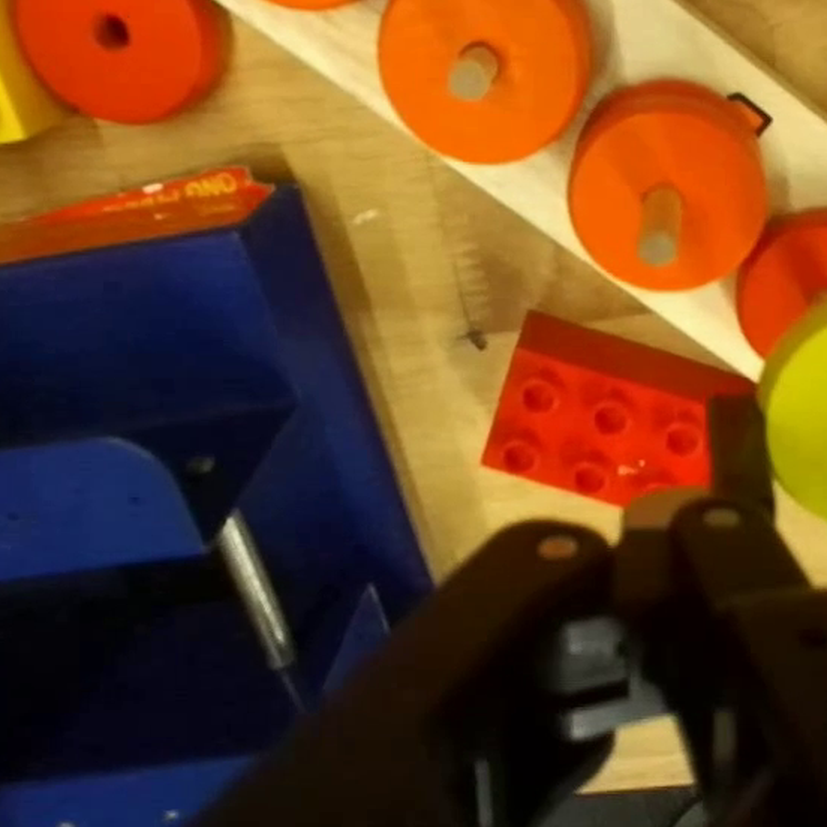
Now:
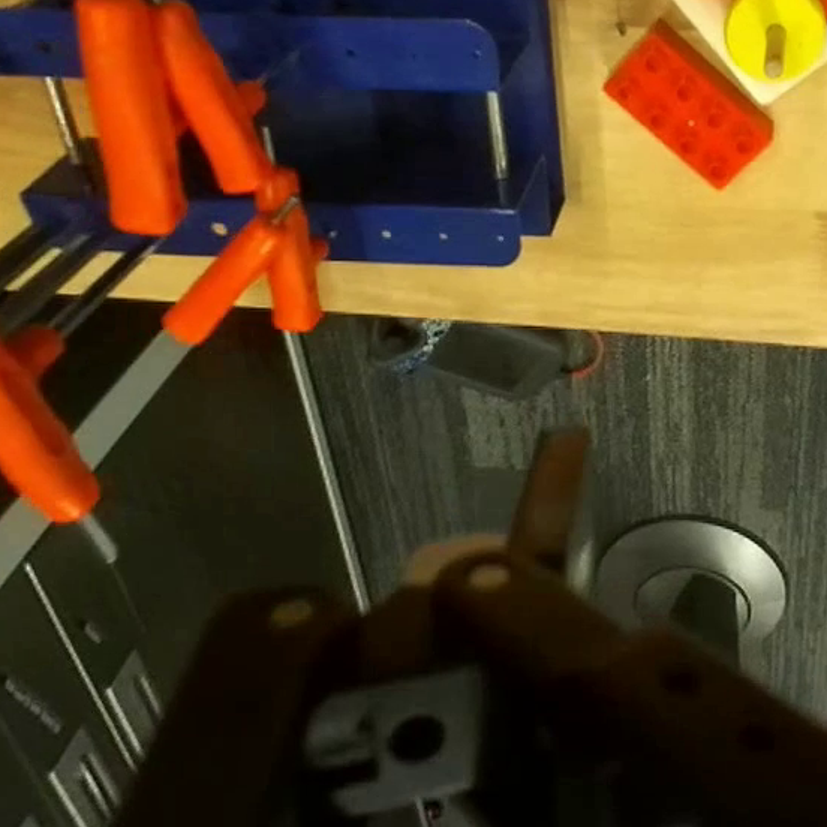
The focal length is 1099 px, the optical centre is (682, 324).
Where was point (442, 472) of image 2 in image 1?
hidden
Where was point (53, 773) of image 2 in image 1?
out of view
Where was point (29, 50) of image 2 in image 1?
out of view
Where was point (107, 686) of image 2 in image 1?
out of view
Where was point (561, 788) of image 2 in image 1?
on the gripper
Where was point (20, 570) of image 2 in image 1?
out of view
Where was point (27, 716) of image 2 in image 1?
out of view
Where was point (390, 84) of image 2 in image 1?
out of view
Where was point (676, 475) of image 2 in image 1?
hidden
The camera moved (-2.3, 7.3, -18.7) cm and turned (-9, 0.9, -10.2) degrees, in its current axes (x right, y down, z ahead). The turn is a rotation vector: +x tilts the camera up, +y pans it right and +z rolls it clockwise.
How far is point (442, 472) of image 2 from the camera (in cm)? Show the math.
In image 1: hidden, so can't triangulate
Estimated depth ≈ 180.8 cm
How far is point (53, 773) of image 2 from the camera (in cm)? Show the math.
In image 1: out of view, so can't triangulate
Estimated depth ≈ 97.2 cm
